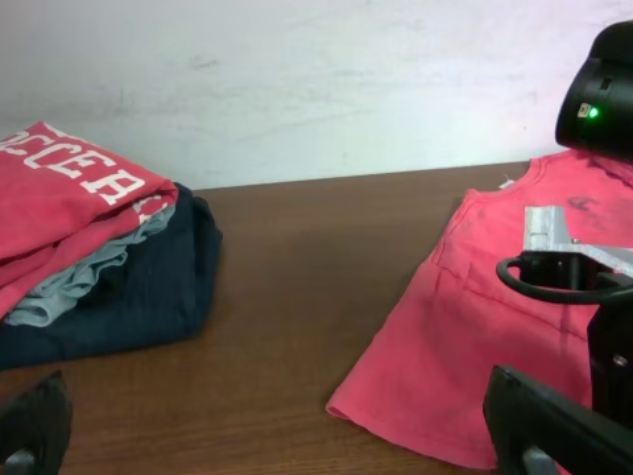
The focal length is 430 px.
> Without moving the gripper, would the navy garment near x=143, y=309 need to be moved left to get in line with it?
1: No
2: Yes
1
> Should the robot shift its gripper right or left to close the space between the gripper and the light grey-blue garment near x=49, y=301?
1: right
2: left
2
> i'm wondering: would 100 mm forward leave the fingertips short of the light grey-blue garment near x=49, y=301?
1: Yes
2: No
1
> In the direction the gripper is pointing, would moving 470 mm take the fingertips beyond the navy garment near x=143, y=309?
1: No
2: Yes
2
